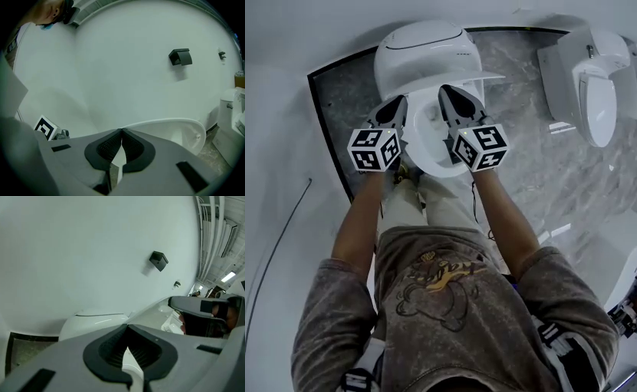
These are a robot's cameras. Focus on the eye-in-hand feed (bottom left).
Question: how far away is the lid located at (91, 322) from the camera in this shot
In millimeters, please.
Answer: 282

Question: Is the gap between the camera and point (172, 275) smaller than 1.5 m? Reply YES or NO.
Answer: YES.

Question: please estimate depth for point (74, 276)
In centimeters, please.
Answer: 41.0

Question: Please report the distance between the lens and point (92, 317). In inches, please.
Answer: 11.9

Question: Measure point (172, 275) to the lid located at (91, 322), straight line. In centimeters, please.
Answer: 132.1

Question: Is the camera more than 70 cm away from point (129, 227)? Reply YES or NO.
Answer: NO.

